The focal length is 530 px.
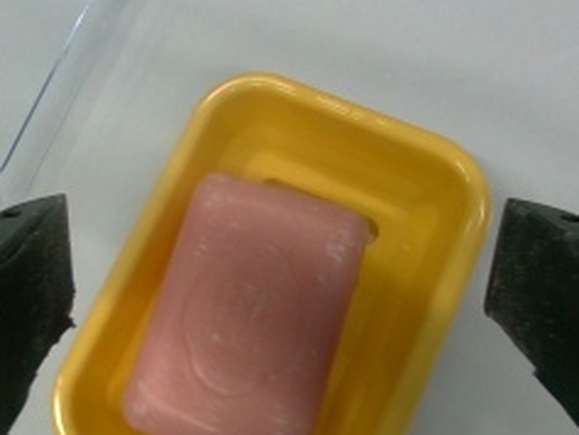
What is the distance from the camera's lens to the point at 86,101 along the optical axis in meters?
0.20

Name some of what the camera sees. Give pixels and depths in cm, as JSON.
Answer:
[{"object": "pink soap bar", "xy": [247, 338], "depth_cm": 14.3}, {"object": "yellow dish", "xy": [428, 228], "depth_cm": 17.1}]

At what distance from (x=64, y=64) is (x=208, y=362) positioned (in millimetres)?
141

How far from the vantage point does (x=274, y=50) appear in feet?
0.68

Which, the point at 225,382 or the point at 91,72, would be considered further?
the point at 91,72

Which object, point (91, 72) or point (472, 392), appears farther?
point (91, 72)

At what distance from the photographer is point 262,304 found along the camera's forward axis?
0.14 m

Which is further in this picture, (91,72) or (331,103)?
(91,72)

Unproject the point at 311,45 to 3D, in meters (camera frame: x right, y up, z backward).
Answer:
(0.008, 0.067, -0.207)

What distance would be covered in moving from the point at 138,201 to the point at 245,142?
0.161 ft

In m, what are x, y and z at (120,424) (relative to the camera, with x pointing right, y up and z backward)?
(-0.051, -0.062, -0.156)

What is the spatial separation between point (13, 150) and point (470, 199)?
0.552 ft

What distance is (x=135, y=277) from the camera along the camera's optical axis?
0.514ft

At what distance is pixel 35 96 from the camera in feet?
0.67

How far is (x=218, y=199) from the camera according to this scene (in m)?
0.15

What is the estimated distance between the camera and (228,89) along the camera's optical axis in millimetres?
164

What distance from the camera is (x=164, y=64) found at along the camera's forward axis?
0.21m

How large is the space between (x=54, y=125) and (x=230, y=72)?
0.242 ft
